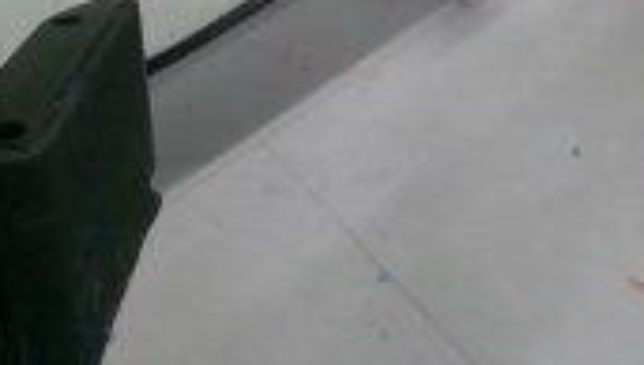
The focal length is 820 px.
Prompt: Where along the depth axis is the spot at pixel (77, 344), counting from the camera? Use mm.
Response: It's 86 millimetres away.

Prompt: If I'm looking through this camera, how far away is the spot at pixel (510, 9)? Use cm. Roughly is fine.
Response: The camera is 21 centimetres from the spot at pixel (510, 9).

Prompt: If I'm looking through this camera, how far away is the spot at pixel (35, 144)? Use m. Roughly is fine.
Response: Approximately 0.08 metres.

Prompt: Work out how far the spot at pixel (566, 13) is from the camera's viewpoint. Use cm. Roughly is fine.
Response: That's 21 centimetres.

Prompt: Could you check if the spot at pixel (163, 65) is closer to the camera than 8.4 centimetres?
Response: No.

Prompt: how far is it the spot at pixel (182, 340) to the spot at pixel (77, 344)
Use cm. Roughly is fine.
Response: ~8 centimetres

